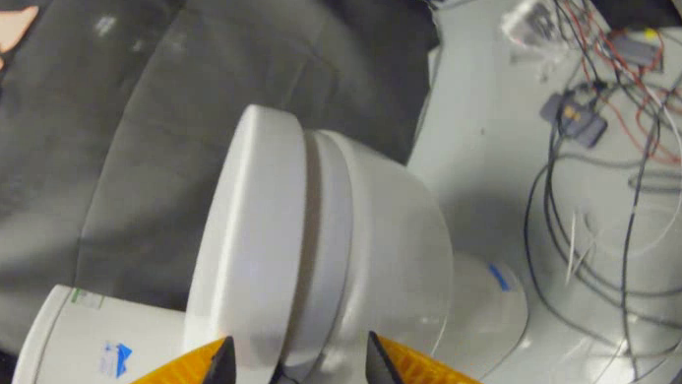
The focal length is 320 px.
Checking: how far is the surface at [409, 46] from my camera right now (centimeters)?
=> Approx. 77.4cm.
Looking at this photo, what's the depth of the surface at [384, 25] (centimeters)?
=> Approx. 74.9cm.
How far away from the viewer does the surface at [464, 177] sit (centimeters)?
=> Approx. 55.0cm.
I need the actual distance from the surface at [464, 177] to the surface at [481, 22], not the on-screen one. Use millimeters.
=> Approx. 473mm.
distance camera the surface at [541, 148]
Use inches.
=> Approx. 16.2in.
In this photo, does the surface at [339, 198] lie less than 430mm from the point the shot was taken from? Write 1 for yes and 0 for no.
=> 1
